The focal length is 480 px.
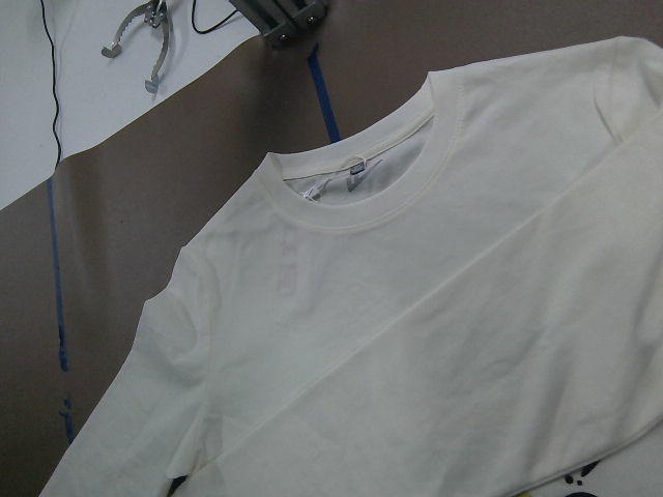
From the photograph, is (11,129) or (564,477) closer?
(564,477)

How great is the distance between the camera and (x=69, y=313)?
56.4 centimetres

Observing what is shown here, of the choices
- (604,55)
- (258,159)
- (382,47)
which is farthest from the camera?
(258,159)

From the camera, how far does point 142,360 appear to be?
0.50 metres

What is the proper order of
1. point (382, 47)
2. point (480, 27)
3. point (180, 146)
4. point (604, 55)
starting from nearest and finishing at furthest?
1. point (604, 55)
2. point (480, 27)
3. point (382, 47)
4. point (180, 146)

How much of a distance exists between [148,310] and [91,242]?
133mm

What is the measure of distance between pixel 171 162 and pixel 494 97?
34.2cm

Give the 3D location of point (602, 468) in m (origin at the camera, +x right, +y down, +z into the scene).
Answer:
(0.167, 0.137, 0.296)

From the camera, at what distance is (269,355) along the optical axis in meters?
0.42

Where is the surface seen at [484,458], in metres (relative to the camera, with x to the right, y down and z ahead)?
(0.104, 0.145, 0.328)

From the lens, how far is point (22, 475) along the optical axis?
55.5 centimetres

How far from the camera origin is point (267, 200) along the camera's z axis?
45.7 centimetres

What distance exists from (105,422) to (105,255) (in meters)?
0.18

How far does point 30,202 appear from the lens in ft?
2.10

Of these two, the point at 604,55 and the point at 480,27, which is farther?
the point at 480,27

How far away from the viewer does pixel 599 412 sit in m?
0.30

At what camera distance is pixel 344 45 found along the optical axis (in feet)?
1.47

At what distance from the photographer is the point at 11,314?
61.9 centimetres

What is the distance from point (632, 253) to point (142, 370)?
1.469 feet

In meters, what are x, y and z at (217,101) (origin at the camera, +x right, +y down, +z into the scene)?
(-0.124, -0.155, 0.511)

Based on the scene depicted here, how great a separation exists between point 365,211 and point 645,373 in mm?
227

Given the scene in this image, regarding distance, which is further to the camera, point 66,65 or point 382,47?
point 66,65

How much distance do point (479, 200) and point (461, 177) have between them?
0.077ft
